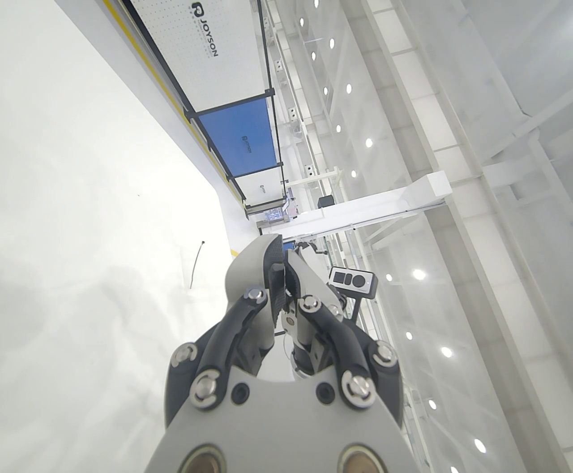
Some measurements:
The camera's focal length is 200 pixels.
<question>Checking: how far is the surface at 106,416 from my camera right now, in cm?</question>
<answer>Estimated at 20.1 cm.</answer>
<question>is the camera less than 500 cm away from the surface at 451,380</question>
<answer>Yes.</answer>
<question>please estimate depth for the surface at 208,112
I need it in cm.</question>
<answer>It's about 143.5 cm away.</answer>
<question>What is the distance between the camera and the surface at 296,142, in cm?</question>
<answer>424.9 cm, roughly.</answer>
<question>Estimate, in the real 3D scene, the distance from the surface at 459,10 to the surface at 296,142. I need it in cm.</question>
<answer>I'd say 266.9 cm.</answer>
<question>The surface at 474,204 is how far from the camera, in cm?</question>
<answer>The surface at 474,204 sits about 265.9 cm away.</answer>
